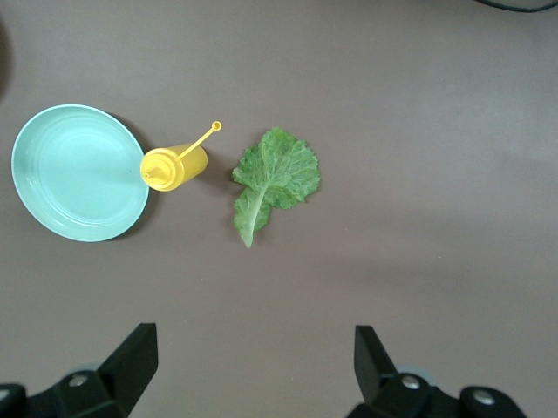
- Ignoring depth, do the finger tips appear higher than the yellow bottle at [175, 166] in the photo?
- no
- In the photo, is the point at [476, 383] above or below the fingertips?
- below
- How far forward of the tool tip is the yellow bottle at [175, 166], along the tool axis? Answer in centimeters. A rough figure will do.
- 20 centimeters
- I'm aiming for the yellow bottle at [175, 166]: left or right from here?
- left
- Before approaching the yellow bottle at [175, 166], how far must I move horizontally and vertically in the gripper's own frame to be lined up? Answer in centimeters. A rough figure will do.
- left 10 centimeters and up 8 centimeters
